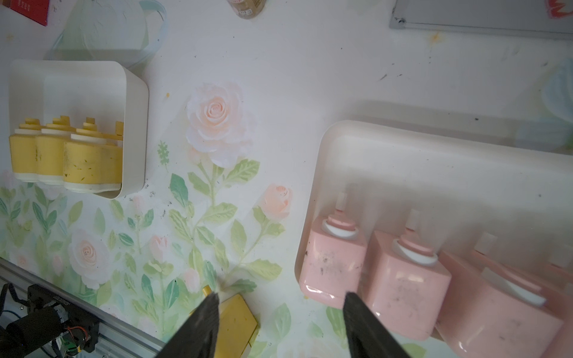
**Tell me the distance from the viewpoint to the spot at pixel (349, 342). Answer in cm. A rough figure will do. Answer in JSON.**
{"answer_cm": 9}

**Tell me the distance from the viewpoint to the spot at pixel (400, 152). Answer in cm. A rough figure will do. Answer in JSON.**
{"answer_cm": 23}

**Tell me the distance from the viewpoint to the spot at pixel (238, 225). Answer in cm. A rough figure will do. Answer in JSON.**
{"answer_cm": 30}

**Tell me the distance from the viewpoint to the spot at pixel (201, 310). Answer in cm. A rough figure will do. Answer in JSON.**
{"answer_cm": 8}

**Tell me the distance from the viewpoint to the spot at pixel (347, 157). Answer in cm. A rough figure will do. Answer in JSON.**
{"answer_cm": 25}

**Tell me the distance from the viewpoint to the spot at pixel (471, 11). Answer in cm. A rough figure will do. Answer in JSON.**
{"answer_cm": 19}

